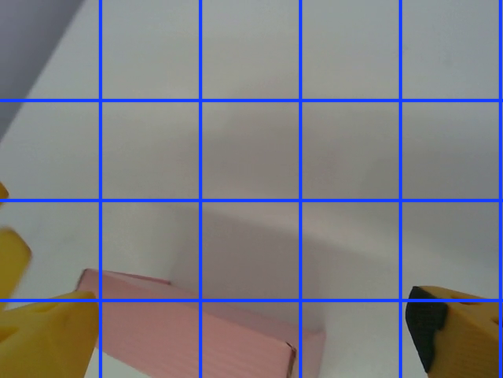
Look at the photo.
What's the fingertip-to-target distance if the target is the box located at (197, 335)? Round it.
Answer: 9 centimetres
